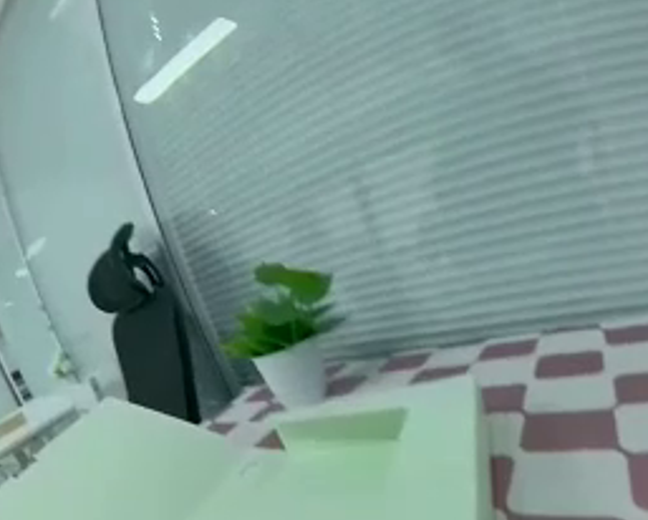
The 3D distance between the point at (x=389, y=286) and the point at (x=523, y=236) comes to 245 mm.
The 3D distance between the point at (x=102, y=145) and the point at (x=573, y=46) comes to 1104 mm.
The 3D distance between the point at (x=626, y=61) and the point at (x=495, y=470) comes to 548 mm.
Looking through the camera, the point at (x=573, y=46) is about 449 mm away.
